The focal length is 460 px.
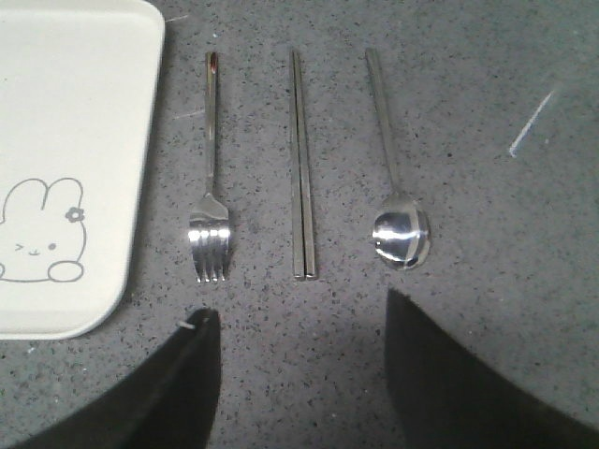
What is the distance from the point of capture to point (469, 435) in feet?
0.221

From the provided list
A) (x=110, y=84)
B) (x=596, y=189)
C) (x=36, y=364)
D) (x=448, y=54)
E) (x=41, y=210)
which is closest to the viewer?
(x=36, y=364)

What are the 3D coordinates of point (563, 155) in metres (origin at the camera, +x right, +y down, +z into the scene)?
(0.189, -0.041, 0.329)

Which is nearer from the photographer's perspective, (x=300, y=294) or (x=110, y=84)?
(x=300, y=294)

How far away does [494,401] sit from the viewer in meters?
0.071

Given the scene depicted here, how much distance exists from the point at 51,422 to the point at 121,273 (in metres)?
0.083

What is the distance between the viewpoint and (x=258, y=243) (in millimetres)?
291

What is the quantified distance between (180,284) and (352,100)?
0.183 m

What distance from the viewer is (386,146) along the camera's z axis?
1.055 ft

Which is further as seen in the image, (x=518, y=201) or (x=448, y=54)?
(x=448, y=54)

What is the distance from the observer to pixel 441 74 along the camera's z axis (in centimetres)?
36.0

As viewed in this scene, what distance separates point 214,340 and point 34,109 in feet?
0.972

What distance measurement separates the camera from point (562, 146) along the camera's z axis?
0.333 meters

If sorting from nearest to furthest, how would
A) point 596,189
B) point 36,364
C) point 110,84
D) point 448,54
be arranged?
point 36,364 → point 596,189 → point 110,84 → point 448,54

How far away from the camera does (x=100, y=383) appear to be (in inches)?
9.91

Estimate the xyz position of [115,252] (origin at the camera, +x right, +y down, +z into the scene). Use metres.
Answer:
(-0.111, 0.024, 0.284)

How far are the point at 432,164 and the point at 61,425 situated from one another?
0.293m

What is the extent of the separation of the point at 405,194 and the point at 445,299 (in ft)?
0.240

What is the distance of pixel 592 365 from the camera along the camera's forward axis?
0.264m

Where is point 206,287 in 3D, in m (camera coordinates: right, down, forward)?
(-0.054, 0.044, 0.277)

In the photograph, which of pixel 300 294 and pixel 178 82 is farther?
pixel 178 82

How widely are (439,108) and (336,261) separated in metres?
0.147

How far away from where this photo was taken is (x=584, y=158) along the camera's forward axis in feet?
1.078
